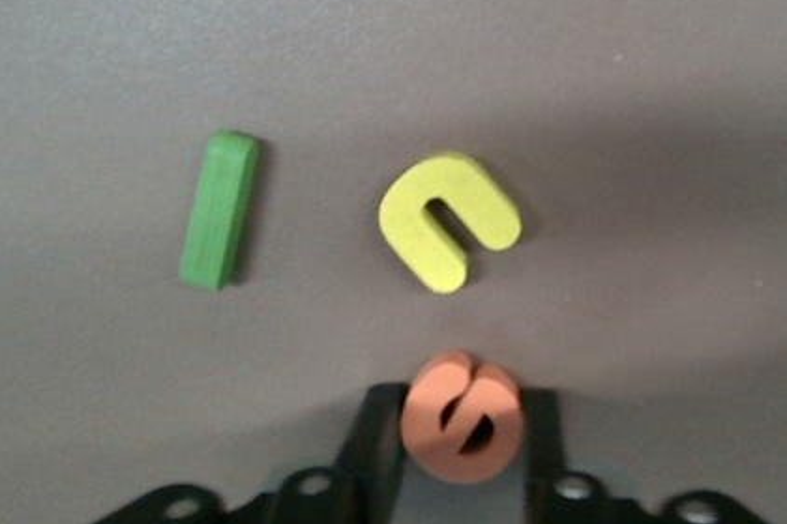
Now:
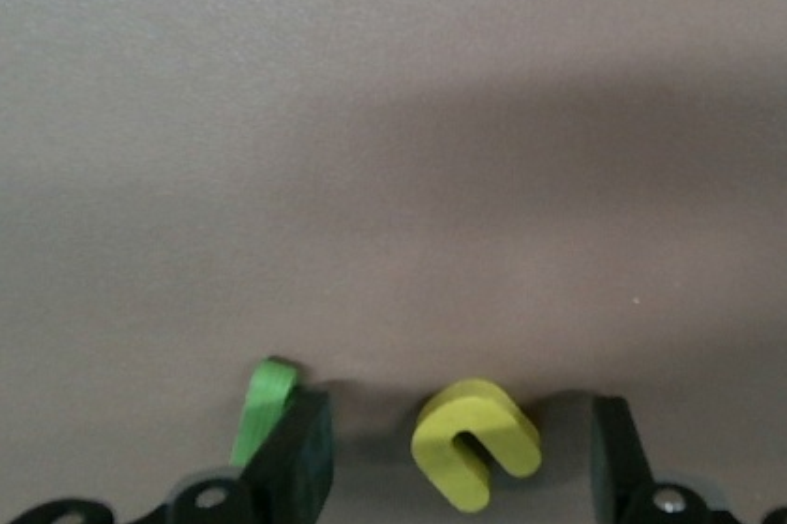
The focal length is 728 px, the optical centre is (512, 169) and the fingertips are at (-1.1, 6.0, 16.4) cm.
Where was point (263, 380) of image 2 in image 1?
[218, 148]
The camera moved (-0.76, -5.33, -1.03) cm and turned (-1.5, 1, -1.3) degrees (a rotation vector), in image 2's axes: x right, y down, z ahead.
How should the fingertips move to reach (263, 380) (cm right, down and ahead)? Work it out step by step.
In image 1: (218, 148)
Lens distortion: small
Corrected for the turn = (218, 148) rotated by (1.5, -1, 1.3) degrees = (204, 122)
Shift in y = 122 - 380 = -258 px
Pixels from centre = 122 - 169 = -47 px
Depth = (focal length * move down - pixels from centre * move ahead) / shift = (728 * (-5.33) - (-47) * (-1.03)) / (-258) = (-3880.24 - 48.41) / (-258) = -3928.65 / (-258) = 15.2 cm
Right of the camera = (x - centre x) * depth / focal length = (263 - 512) * 15.2 / 728 = -5.2 cm
Down from the camera = (y - centre y) * depth / focal length = (380 - 169) * 15.2 / 728 = 4.4 cm
Offset = (right, down, depth) - fingertips = (-5.2, 4.4, 15.2) - (-1.1, 6.0, 16.4) = (-4.1, -1.6, -1.2) cm
Between the fingers? maybe
